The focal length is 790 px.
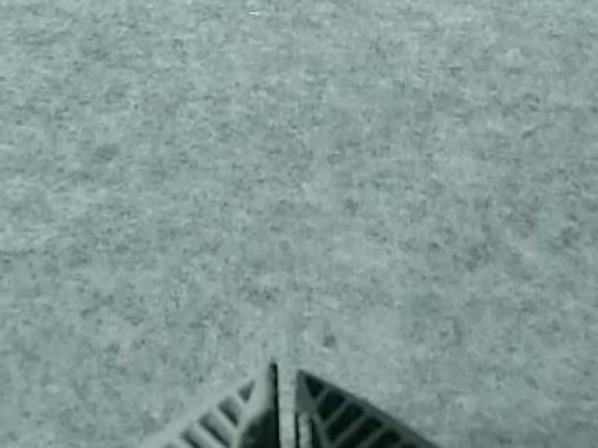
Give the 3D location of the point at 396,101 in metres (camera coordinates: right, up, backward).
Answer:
(0.036, 0.045, -0.292)

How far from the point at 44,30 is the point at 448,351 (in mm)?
195

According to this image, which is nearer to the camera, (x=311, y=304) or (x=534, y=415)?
(x=534, y=415)

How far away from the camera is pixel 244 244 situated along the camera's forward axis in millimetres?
243

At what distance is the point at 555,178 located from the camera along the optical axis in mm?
269

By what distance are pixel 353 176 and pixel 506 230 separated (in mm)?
54

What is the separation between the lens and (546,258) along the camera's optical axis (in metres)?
0.245

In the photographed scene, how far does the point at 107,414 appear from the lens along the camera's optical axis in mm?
204

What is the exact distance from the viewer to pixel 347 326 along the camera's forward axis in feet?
0.738

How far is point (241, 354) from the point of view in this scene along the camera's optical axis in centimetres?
21.7

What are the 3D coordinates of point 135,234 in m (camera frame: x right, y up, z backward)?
(-0.049, -0.003, -0.244)

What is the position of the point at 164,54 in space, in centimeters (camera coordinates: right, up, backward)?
(-4.9, 6.3, -30.2)

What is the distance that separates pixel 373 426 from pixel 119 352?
0.399 feet

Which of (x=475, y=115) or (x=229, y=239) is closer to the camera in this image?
(x=229, y=239)

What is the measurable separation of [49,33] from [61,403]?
0.158m

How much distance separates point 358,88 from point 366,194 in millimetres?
54

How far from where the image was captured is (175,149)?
27.0 centimetres

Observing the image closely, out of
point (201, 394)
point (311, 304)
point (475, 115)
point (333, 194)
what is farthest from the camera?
point (475, 115)

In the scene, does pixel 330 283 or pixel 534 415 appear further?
pixel 330 283

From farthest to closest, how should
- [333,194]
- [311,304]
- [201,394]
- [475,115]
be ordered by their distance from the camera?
[475,115], [333,194], [311,304], [201,394]

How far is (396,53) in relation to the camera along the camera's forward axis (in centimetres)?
31.1

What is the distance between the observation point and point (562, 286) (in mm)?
238
